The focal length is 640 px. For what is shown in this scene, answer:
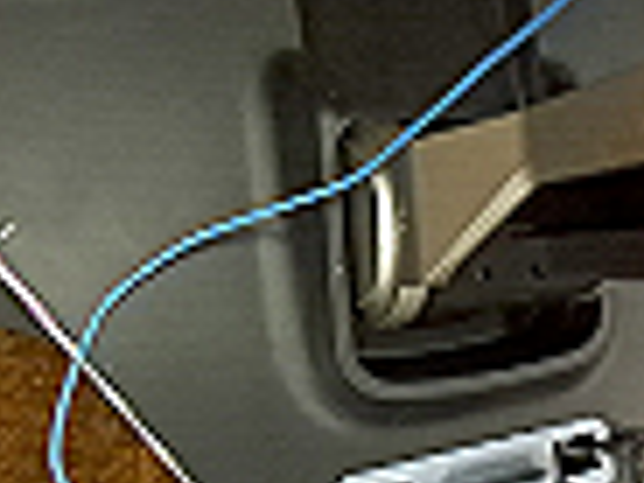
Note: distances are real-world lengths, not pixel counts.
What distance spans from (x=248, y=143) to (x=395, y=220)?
0.117 metres

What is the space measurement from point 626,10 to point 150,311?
0.447 metres

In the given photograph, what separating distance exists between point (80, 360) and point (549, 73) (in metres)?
0.384

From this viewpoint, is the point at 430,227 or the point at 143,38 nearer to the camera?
the point at 430,227

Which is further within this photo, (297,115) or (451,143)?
(297,115)

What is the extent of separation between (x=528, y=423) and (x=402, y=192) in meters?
0.221

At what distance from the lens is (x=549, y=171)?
0.242 m

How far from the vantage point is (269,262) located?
0.385 meters

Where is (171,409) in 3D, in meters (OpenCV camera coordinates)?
(-0.084, 0.096, 0.371)

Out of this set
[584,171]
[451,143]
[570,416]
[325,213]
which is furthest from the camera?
[570,416]

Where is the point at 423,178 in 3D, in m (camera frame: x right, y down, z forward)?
(0.050, -0.031, 0.310)

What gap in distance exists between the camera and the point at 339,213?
0.368m

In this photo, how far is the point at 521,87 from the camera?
0.493m

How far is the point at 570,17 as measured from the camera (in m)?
0.495

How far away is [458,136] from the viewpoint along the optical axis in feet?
0.940

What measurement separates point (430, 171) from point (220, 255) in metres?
0.141

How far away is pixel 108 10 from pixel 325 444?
287 mm

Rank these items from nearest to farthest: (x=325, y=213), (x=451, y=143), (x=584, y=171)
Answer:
(x=584, y=171) < (x=451, y=143) < (x=325, y=213)

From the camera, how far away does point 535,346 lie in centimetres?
44.5

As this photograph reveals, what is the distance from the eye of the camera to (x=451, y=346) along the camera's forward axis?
467mm

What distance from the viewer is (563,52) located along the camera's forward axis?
19.22 inches

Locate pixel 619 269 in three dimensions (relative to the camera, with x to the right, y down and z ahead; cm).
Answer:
(10.7, 1.0, 21.7)

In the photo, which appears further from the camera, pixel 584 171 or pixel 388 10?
pixel 388 10
